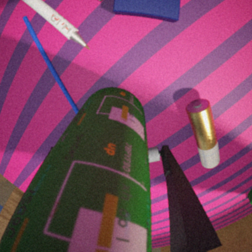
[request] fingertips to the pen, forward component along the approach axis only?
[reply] Estimated 0.040 meters.
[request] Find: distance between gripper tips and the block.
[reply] Estimated at 0.123 meters.
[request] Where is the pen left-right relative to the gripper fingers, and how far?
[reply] Approximately 0.038 meters left.
